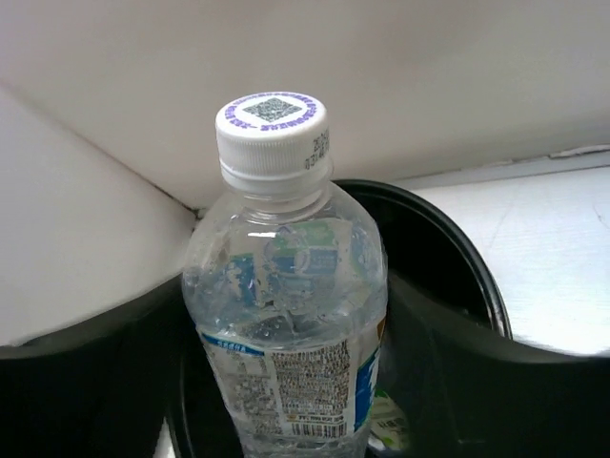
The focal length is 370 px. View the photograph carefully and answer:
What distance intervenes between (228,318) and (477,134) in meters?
0.46

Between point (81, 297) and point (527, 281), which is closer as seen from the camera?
point (527, 281)

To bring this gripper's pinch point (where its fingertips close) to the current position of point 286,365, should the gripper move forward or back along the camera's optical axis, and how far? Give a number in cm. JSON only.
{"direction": "back", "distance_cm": 3.4}

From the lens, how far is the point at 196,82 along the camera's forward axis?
47.4 centimetres

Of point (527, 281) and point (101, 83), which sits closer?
point (527, 281)

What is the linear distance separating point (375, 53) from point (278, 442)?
37.5cm

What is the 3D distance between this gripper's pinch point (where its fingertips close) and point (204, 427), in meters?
0.19

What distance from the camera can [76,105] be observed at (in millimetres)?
562

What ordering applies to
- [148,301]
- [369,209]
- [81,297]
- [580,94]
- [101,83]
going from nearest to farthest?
[148,301] → [369,209] → [580,94] → [101,83] → [81,297]

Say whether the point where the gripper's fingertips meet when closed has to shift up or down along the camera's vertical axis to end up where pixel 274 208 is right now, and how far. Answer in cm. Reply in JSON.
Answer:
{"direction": "up", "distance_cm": 2.4}

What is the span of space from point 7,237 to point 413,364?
0.65 meters

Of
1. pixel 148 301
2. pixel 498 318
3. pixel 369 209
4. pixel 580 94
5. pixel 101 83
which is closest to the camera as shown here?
pixel 148 301

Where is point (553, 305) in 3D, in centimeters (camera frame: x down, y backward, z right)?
(7.8, -40.5, 27.2)

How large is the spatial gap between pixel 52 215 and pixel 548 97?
0.71m

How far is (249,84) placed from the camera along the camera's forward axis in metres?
0.46

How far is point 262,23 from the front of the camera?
0.38m

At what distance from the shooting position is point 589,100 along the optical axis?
0.40 meters

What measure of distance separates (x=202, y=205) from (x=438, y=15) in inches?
23.41

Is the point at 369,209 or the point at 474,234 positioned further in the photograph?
the point at 474,234

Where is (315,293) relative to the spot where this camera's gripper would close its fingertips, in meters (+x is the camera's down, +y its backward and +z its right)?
(0.001, 0.038, 0.010)

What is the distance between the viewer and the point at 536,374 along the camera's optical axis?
48mm

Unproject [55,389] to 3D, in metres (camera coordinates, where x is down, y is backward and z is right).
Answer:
(0.027, -0.063, -0.043)

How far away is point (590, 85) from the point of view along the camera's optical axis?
378mm

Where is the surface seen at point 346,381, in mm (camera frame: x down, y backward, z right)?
(48, -122, 13)

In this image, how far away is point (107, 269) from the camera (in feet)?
2.21

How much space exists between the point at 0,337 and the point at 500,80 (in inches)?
28.79

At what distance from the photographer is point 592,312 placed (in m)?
0.39
